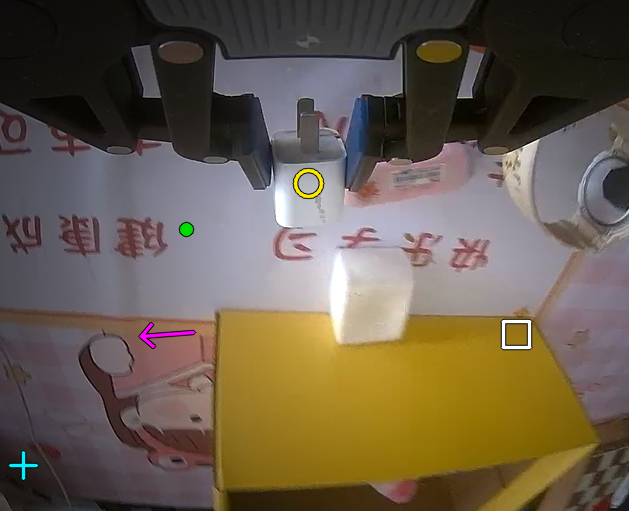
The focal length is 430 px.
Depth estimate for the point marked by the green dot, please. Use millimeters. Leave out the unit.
229

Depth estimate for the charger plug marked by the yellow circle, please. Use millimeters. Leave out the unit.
137

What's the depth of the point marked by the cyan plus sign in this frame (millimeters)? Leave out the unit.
374

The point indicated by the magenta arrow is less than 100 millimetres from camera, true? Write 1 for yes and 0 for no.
0

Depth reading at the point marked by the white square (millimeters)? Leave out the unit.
293

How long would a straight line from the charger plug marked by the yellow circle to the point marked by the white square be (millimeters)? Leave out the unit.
230

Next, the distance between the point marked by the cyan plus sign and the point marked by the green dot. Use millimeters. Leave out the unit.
387

